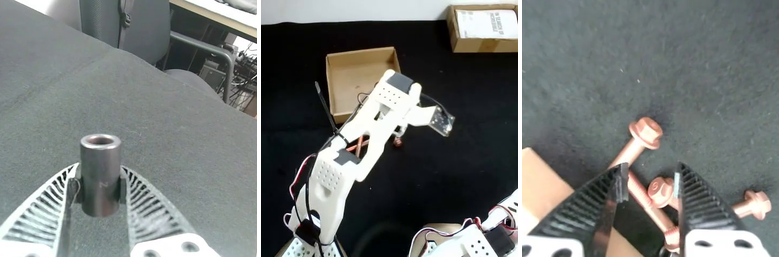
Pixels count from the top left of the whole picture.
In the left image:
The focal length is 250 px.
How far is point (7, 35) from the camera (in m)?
0.482
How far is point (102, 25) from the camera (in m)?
0.653
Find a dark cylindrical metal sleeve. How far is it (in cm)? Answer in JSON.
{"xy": [100, 174], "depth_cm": 11.5}
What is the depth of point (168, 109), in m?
0.405
